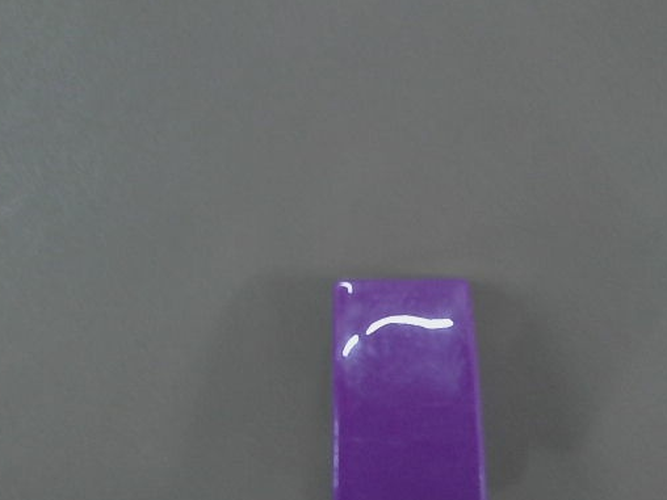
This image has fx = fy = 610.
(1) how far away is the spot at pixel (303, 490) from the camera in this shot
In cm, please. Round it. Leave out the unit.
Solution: 16
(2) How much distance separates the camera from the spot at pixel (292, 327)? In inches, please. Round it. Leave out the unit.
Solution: 6
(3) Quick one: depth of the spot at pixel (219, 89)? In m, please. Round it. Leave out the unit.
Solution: 0.16
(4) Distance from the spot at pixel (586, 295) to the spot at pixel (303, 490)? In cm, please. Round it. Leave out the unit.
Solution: 9
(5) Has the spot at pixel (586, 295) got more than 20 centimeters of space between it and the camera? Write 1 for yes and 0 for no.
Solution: 0
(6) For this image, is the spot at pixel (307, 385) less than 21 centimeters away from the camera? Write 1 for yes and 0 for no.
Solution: 1
